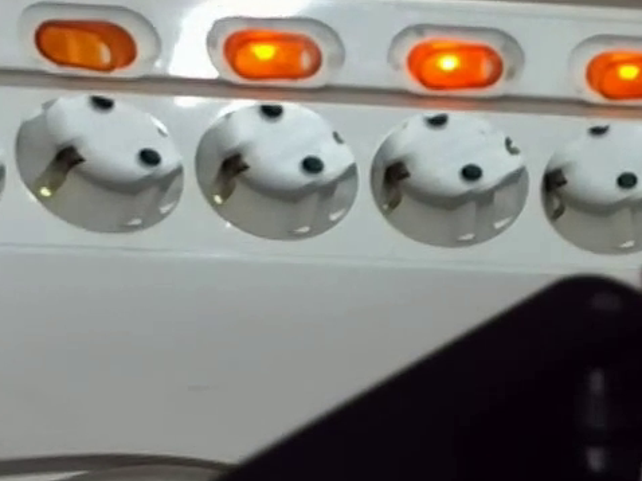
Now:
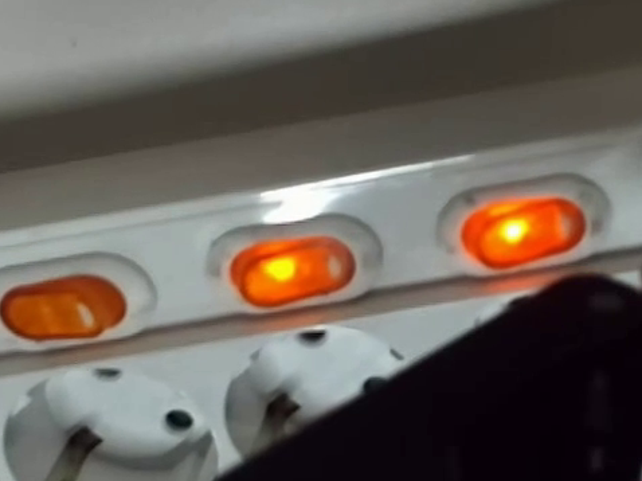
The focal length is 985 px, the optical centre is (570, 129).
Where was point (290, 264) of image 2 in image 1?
[271, 49]
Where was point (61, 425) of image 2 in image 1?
[54, 140]
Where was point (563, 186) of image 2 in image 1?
[491, 37]
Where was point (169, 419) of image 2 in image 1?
[141, 155]
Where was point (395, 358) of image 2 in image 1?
[336, 142]
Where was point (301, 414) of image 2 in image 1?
[250, 175]
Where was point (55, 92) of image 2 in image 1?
out of view
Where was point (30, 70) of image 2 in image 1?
out of view
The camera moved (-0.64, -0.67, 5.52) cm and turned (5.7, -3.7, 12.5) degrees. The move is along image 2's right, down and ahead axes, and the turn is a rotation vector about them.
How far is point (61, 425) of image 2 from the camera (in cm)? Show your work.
Match in image 1: (54, 140)
Lens distortion: small
Without the rotation = (54, 140) rotated by (-5.7, 3.7, -12.5) degrees = (151, 339)
Disparity in x = 151 − 61 = 90 px
Pixels from centre = 151 − 570 = -419 px
Depth = (focal length × move right − pixels from centre × move ahead) ÷ disparity = (985 × (-0.64) − (-419) × 5.52) ÷ 90 = (-630.4 − (-2312.88)) ÷ 90 = 1682.48 ÷ 90 = 18.7 cm
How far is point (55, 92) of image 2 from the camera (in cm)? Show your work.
Match in image 1: out of view, so can't triangulate
Estimated depth ≈ 19.7 cm
